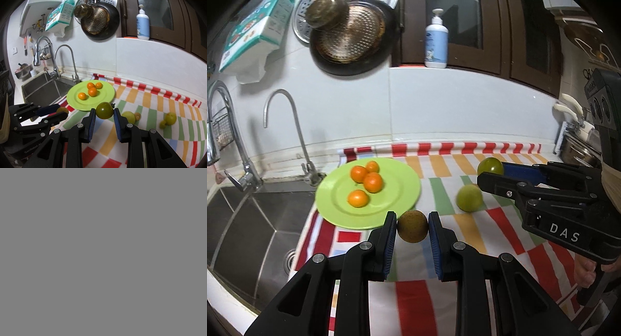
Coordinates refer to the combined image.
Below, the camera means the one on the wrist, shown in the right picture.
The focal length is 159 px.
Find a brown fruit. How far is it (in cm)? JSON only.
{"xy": [413, 226], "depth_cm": 11.4}
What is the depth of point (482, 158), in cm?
44.6
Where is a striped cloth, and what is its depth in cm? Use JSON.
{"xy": [414, 292], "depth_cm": 16.3}
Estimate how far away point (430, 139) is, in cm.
44.7
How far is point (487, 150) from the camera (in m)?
0.467
